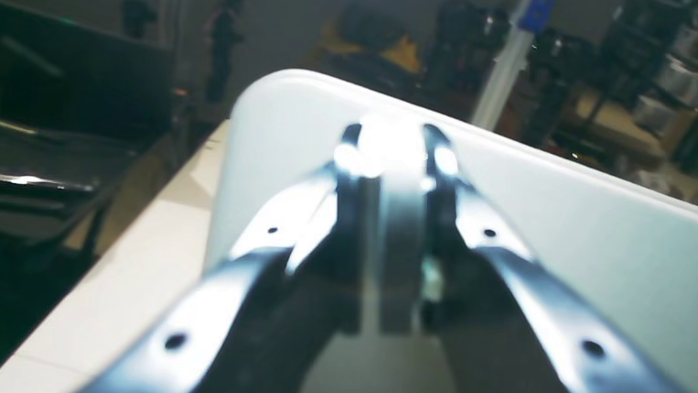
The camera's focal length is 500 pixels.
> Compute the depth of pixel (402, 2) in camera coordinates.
1.724 m.
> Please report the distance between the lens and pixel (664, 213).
0.444 m.
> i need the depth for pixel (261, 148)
0.443 m.
